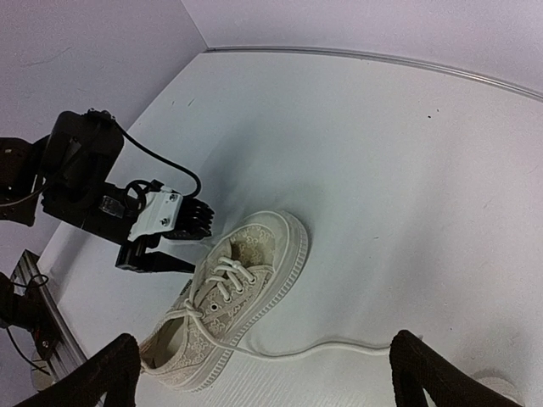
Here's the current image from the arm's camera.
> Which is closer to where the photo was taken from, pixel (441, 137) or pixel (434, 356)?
pixel (434, 356)
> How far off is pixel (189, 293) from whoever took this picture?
294 millimetres
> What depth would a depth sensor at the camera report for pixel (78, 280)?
463 millimetres
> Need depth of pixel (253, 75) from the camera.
578 millimetres
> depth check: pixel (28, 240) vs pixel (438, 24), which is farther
pixel (28, 240)
